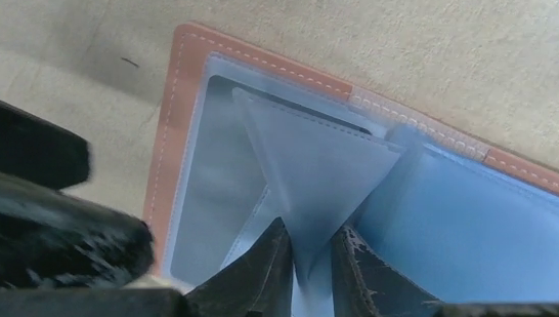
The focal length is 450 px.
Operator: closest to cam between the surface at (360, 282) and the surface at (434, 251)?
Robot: The surface at (360, 282)
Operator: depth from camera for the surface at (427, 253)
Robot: About 5.3 in
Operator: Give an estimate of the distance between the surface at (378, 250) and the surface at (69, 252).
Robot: About 3.6 in
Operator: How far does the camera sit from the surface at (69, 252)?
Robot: About 3.3 in
